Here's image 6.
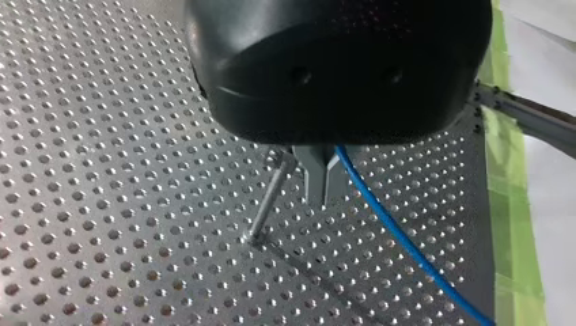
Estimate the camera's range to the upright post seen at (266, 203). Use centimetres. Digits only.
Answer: 30
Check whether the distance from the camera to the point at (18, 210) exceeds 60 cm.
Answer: no
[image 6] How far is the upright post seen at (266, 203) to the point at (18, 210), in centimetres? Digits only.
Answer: 19
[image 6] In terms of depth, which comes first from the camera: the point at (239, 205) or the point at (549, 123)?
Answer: point at (239, 205)
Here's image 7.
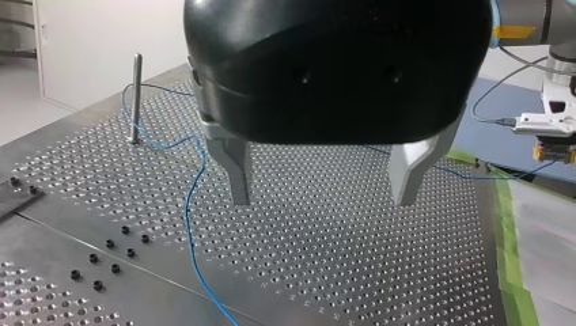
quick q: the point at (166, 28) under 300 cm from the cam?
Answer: yes
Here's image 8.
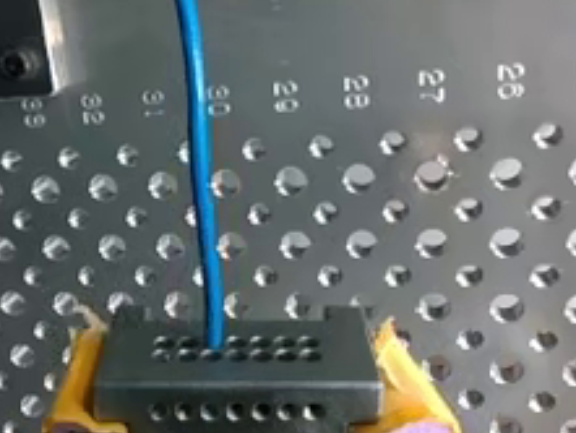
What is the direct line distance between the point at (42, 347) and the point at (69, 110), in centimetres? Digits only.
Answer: 8
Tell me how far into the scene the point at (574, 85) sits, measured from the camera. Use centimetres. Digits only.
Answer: 21
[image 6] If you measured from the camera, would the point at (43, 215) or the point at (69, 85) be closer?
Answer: point at (43, 215)
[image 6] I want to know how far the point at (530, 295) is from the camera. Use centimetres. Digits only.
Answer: 39
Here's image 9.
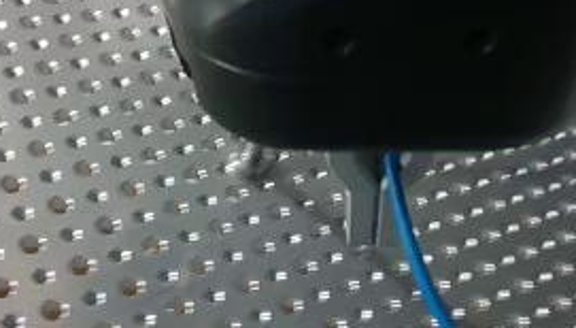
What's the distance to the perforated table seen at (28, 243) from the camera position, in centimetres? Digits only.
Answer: 26
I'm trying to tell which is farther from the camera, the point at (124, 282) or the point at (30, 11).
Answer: point at (30, 11)
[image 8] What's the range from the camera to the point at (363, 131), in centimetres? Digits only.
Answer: 23
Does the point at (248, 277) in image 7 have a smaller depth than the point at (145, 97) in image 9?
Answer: no
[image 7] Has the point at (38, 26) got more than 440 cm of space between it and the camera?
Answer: no
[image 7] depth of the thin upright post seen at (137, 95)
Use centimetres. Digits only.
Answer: 68
